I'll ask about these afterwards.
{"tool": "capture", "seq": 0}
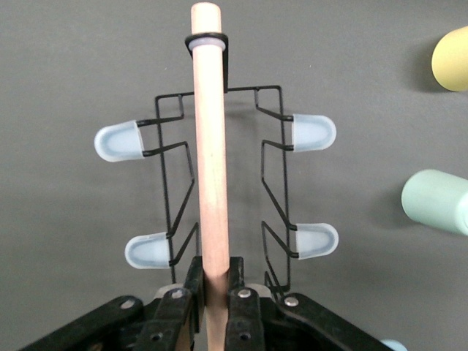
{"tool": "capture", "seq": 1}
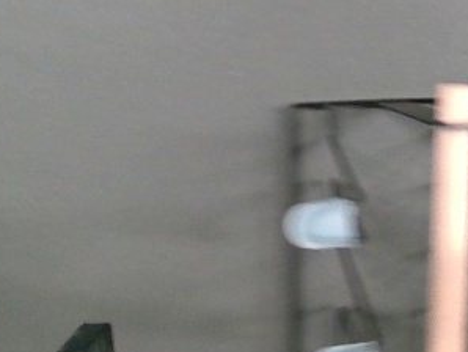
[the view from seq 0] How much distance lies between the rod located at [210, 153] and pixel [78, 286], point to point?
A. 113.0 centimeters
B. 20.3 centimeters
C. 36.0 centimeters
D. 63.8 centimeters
C
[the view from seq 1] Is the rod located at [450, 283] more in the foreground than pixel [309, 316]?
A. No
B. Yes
B
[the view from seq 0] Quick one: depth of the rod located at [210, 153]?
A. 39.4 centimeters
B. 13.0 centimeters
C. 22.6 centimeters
B
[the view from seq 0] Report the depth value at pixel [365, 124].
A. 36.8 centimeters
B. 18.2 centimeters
A
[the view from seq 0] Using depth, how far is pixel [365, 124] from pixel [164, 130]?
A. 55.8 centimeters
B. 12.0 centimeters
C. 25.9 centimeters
C
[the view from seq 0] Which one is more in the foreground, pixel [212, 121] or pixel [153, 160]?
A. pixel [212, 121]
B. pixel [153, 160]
A
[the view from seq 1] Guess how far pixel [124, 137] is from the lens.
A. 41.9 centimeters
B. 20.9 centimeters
A
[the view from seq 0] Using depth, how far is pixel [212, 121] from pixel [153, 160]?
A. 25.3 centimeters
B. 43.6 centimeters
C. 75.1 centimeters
A
